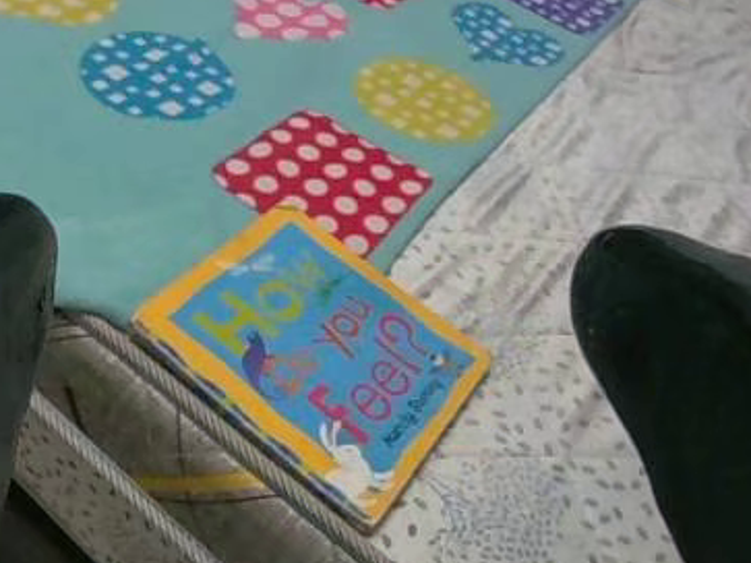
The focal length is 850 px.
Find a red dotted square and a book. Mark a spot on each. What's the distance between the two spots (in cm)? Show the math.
Red dotted square: at (307, 164), depth ~ 68.3 cm
Book: at (296, 340), depth ~ 54.2 cm
Offset in the image plane ~ 11.9 cm
Depth offset = 68.3 - 54.2 = 14.1 cm
Straight-line distance = sqrt(offset in the image plane**2 + depth offset**2) = sqrt(11.9**2 + 14.1**2) = 18.5 cm
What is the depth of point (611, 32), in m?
0.979
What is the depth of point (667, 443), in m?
0.086
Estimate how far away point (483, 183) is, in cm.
71.8
